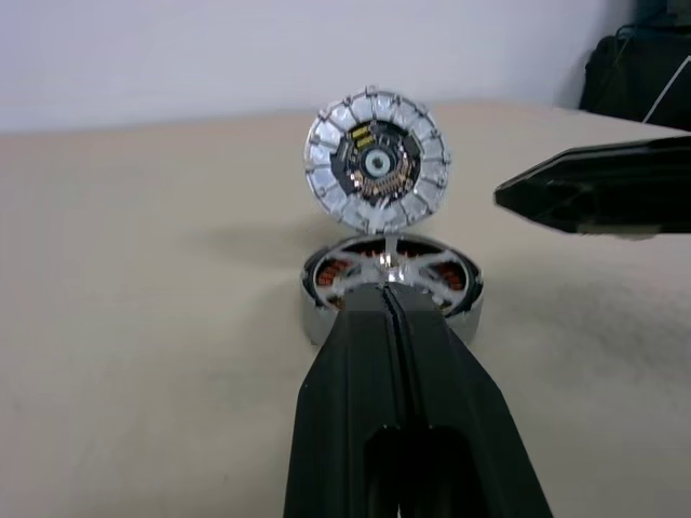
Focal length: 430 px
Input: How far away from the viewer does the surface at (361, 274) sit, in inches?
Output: That's 8.9 in.
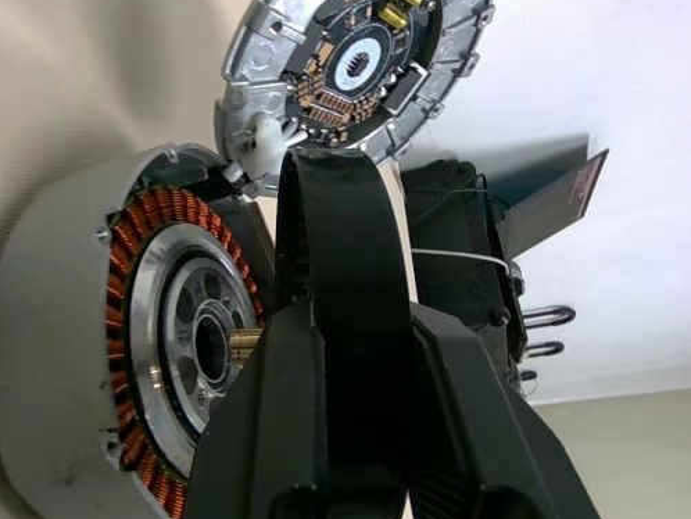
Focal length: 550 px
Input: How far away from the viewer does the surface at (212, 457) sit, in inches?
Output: That's 2.4 in.
